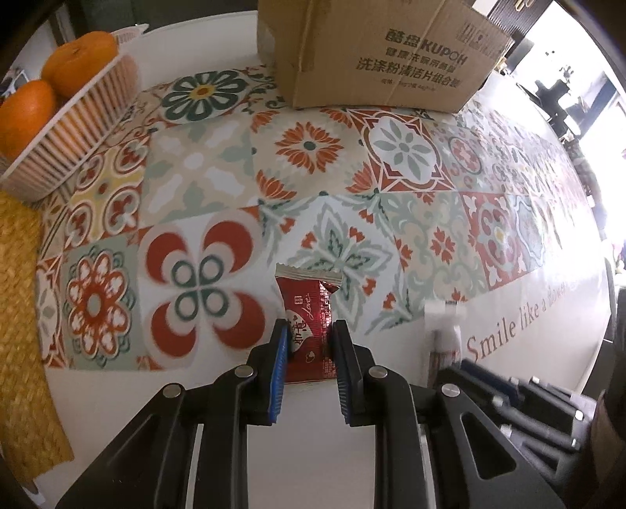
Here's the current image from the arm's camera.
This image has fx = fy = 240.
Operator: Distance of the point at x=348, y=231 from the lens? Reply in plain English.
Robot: 16.6 cm.
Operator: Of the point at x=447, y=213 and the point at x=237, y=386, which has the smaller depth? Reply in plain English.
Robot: Closer: the point at x=237, y=386
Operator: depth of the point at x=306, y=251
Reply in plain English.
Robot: About 15.7 cm.
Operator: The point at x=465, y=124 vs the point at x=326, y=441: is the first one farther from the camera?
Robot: Yes.
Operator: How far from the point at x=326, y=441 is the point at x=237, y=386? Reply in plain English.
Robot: They're about 10.2 cm apart.
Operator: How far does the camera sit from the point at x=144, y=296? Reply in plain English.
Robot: The depth is 13.3 cm.
